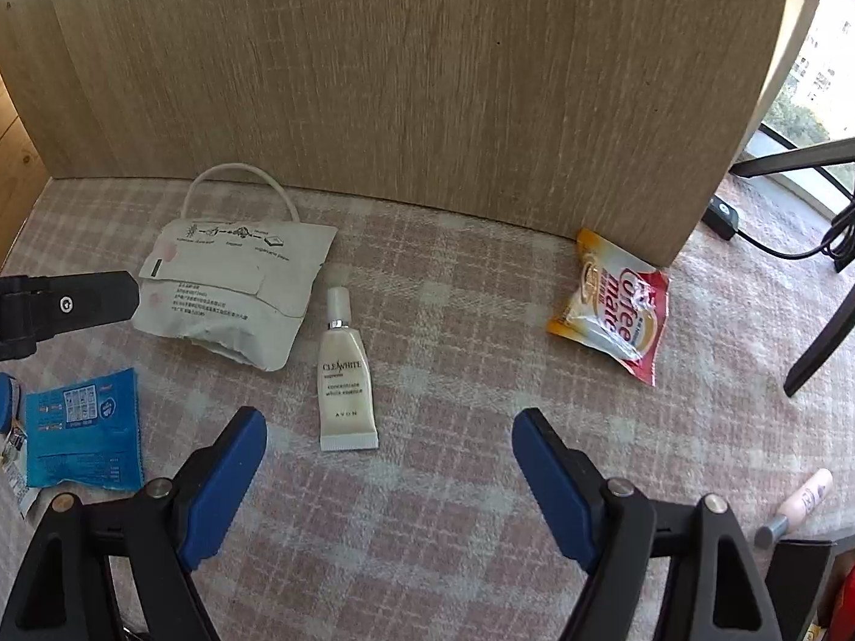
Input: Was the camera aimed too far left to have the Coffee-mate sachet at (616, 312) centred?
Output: yes
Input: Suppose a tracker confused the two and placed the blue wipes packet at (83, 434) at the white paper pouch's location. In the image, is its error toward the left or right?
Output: right
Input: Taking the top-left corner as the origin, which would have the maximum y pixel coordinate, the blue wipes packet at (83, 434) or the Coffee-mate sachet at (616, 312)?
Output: the blue wipes packet
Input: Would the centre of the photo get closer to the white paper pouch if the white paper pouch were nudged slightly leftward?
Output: no
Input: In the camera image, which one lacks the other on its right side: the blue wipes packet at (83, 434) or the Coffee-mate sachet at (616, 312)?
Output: the Coffee-mate sachet
